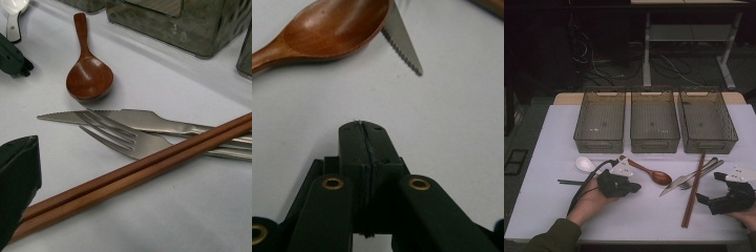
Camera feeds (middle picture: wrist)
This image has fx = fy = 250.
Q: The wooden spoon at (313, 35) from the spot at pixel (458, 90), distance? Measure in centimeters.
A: Approximately 8.4 centimeters.
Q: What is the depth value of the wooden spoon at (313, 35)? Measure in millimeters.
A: 128 millimeters, roughly.
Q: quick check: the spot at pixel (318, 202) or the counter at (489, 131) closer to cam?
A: The spot at pixel (318, 202) is nearer the lens.
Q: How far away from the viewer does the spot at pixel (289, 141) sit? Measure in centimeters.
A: It's roughly 11.3 centimeters from the lens.
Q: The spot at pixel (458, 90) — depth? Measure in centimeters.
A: 14.8 centimeters from the camera.
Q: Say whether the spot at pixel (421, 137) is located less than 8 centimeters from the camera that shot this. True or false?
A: False.
